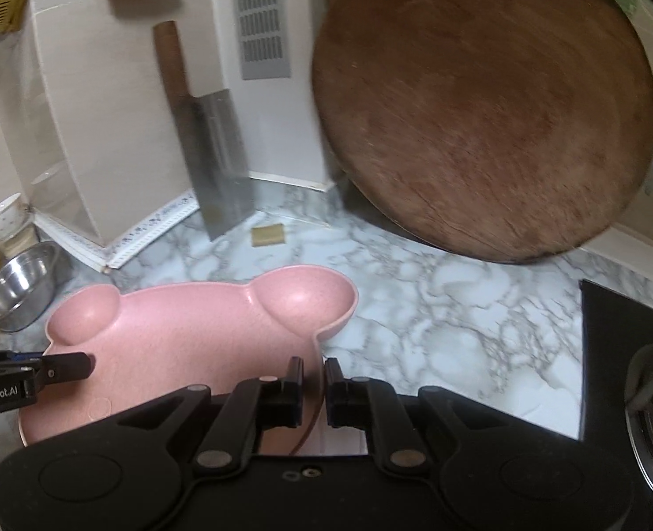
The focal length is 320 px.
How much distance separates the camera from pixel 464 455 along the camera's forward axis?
53 millimetres

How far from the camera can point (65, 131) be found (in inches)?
8.98

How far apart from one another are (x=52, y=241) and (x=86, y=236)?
0.152 metres

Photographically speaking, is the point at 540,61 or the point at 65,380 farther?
the point at 540,61

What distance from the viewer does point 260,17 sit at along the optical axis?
0.310 metres

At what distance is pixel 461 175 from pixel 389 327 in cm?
17.7

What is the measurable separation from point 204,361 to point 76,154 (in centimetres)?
26.0

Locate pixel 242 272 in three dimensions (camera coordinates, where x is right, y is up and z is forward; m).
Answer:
(-0.099, -0.007, 0.382)

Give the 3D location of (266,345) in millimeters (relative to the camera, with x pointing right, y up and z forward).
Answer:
(-33, -44, 176)

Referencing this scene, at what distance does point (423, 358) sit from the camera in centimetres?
27.6

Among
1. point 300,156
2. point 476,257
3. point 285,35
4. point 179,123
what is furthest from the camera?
point 300,156

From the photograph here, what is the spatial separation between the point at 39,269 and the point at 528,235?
0.682 meters

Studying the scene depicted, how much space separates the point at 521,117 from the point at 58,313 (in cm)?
42.3

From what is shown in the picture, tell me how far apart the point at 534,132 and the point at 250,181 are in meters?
0.375

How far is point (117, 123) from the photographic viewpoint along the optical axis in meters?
0.280

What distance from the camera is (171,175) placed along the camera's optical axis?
371mm

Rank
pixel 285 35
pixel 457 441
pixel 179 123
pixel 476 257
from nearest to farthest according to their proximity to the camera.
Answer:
1. pixel 457 441
2. pixel 285 35
3. pixel 179 123
4. pixel 476 257

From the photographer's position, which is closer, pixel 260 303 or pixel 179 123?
pixel 260 303

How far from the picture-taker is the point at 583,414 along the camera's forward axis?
20.6 cm

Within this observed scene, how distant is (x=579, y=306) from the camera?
1.011 ft

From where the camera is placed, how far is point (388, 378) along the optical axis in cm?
26.3

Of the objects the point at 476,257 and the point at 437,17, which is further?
the point at 476,257

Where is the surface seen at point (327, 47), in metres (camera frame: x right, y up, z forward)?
(0.003, 0.224, 0.284)
